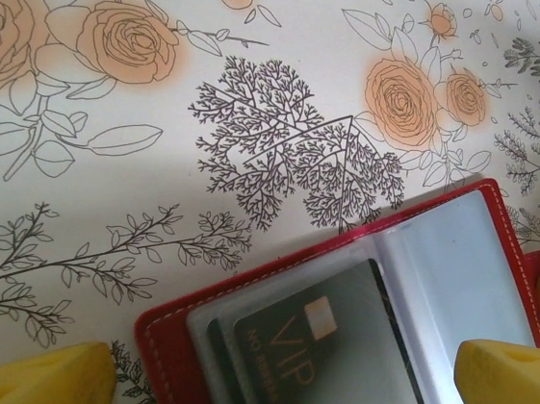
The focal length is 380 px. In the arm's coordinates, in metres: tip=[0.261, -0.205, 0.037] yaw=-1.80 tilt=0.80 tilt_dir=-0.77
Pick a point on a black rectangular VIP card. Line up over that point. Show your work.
Black rectangular VIP card: at (318, 370)
Spot straight below the gripper: (273, 348)
Error right in the image ≈ 0.014 m
Error up in the image ≈ -0.007 m
Image right, in the arm's axes = (cos(yaw), sin(yaw)) = (cos(-1.80), sin(-1.80)) = (-0.227, -0.974)
Image up, in the arm's axes = (-sin(yaw), cos(yaw)) = (0.974, -0.227)
Move = error right × image right + error up × image up = 0.014 × (-0.227, -0.974) + (-0.007) × (0.974, -0.227) = (-0.010, -0.012) m
Goal = tip + move = (0.261, -0.205) + (-0.010, -0.012) = (0.251, -0.217) m
Distance to move = √((-0.010)² + (-0.012)²) = 0.016 m
Lined up to begin with (within 0.02 m)? 0.016 < 0.02, so yes
